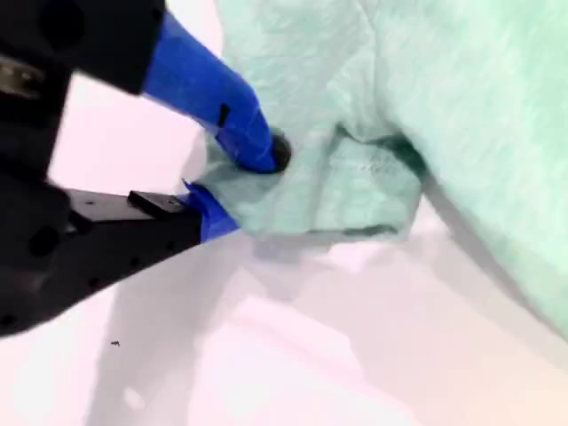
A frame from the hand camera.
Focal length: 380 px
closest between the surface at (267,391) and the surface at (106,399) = The surface at (267,391)
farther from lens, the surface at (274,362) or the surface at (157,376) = The surface at (157,376)
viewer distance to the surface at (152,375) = 0.155 m
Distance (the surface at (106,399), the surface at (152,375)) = 0.033 m
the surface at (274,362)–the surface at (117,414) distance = 0.087 m
